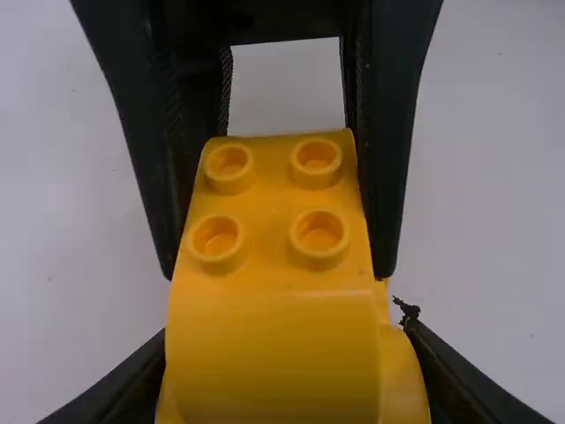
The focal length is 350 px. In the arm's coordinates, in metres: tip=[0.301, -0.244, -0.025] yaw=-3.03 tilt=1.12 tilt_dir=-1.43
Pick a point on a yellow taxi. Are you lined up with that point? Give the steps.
Yellow taxi: at (269, 345)
Where the gripper would land, going straight down: (291, 340)
Error right in the image: about -0.001 m
Error up in the image: about -0.013 m
Image right, in the arm's axes = (cos(yaw), sin(yaw)) = (cos(-3.03), sin(-3.03)) = (-0.994, -0.111)
Image up, in the arm's axes = (-sin(yaw), cos(yaw)) = (0.111, -0.994)
Move = error right * image right + error up * image up = -0.001 * (-0.994, -0.111) + (-0.013) * (0.111, -0.994) = (0.000, 0.013) m
New position = tip + move = (0.301, -0.244) + (0.000, 0.013) = (0.301, -0.231) m
Length of the move = sqrt(0.000^2 + 0.013^2) = 0.013 m
Lined up (within 0.02 m)? 0.013 < 0.02, so yes
